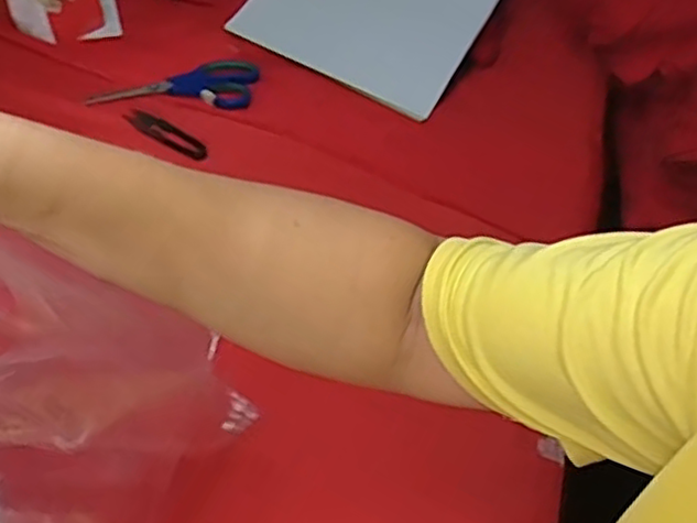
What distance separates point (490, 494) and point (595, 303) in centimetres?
31.1

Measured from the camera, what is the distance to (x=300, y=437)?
1.748 feet

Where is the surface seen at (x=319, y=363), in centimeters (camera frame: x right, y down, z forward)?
(-1.4, 5.0, 35.6)

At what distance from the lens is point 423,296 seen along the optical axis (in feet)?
1.104

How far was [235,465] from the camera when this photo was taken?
0.508 m

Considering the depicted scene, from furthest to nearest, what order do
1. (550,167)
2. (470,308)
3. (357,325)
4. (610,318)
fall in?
(550,167)
(357,325)
(470,308)
(610,318)

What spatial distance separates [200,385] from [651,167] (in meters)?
0.536

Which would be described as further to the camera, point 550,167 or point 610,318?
point 550,167

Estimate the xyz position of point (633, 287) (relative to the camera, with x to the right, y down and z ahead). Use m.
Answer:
(0.102, 0.009, 0.261)

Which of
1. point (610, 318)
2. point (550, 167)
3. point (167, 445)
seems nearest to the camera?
point (610, 318)

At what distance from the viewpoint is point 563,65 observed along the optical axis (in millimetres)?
816

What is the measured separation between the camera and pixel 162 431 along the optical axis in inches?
19.50

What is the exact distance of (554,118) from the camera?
30.97 inches

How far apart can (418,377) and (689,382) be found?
0.144 m

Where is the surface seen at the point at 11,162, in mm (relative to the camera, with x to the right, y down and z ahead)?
(-122, -36, 261)

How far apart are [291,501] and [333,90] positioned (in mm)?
442

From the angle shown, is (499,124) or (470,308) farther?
(499,124)

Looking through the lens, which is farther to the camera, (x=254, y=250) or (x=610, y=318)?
(x=254, y=250)

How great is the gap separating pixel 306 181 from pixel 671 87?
15.29 inches

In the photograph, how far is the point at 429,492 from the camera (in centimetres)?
53.6

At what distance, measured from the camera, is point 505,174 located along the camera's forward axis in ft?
2.476

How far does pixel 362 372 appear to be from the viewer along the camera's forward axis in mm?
360

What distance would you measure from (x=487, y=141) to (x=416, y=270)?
1.496 ft
